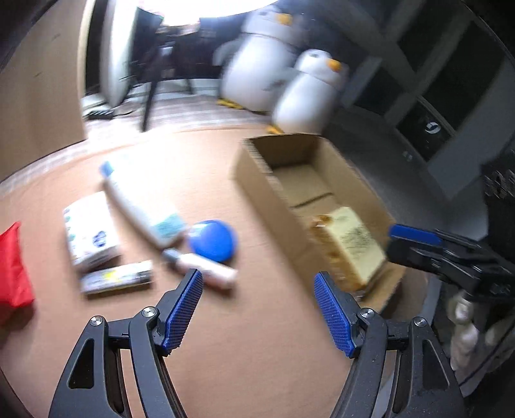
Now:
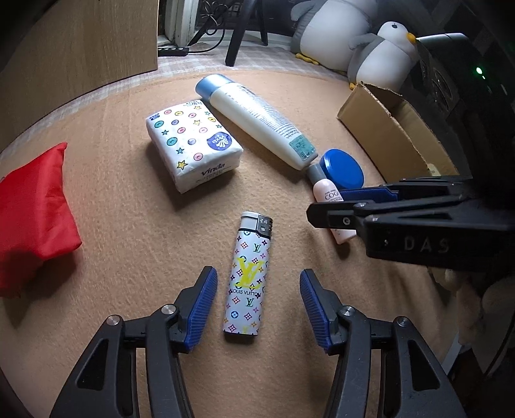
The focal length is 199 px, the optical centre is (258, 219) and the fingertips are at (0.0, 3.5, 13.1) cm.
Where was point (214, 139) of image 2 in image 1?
[96, 238]
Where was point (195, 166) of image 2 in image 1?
[85, 258]
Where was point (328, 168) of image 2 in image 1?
[195, 241]
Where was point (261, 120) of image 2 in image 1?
[135, 208]
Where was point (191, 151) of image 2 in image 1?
[82, 247]
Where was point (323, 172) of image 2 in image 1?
[190, 246]
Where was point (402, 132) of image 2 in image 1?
[275, 192]
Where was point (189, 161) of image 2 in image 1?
[80, 255]
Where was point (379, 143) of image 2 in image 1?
[262, 203]
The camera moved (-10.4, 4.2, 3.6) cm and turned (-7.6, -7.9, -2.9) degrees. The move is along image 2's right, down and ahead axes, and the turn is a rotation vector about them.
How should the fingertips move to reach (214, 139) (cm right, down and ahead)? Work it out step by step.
In image 1: (96, 238)
Lens distortion: too large to triangulate
Depth by eye ≈ 13.0 cm
Right of the camera ≈ -3.1 cm
Down from the camera ≈ -5.6 cm
From the fingertips = (right, down, depth) - fingertips = (-3.1, -5.6, 13.0) - (0.0, 3.5, 13.1) = (-3.1, -9.1, -0.1) cm
Would closing now pinch that exact spot? no
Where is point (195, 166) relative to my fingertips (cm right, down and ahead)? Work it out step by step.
In image 1: (85, 258)
Lens distortion: too large to triangulate
Depth by eye ≈ 12.0 cm
Right of the camera ≈ -4.0 cm
Down from the camera ≈ -3.4 cm
From the fingertips = (right, down, depth) - fingertips = (-4.0, -3.4, 12.0) - (0.0, 3.5, 13.1) = (-4.0, -6.9, -1.1) cm
Would closing now pinch that exact spot? no
